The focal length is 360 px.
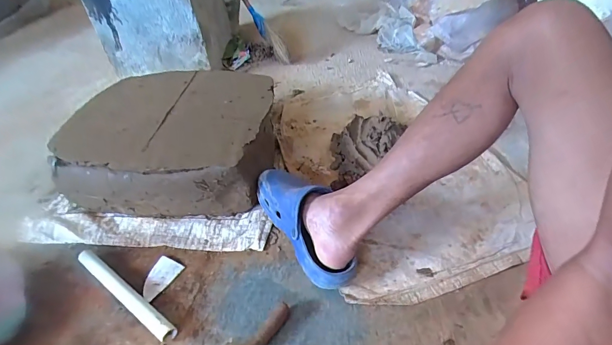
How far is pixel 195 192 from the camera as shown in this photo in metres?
0.66

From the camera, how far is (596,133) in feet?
1.26

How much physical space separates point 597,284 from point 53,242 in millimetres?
844

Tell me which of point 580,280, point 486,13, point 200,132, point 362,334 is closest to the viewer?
point 580,280

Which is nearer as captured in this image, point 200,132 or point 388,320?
point 388,320

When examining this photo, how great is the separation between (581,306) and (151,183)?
631mm

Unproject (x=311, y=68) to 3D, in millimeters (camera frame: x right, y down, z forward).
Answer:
(18, -369, 1265)

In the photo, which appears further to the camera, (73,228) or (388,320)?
(73,228)

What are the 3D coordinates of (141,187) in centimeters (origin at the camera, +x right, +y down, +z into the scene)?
(-30.8, 2.9, 66.6)

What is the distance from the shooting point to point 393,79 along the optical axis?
3.617ft

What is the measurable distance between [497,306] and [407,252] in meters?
0.15

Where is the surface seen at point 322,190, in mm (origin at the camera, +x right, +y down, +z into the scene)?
(27, 30, 601)

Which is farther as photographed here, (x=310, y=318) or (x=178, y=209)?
(x=178, y=209)

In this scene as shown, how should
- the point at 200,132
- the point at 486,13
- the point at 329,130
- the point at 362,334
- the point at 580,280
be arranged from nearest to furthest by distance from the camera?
the point at 580,280, the point at 362,334, the point at 200,132, the point at 329,130, the point at 486,13

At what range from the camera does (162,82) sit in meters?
0.87

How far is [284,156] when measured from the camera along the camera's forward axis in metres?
0.87

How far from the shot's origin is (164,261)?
2.123ft

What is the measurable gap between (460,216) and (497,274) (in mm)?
126

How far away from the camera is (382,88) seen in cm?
107.6

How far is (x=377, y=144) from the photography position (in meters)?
0.76

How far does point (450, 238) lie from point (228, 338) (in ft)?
1.34

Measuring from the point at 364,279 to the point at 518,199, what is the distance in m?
0.34

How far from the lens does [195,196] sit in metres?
0.67
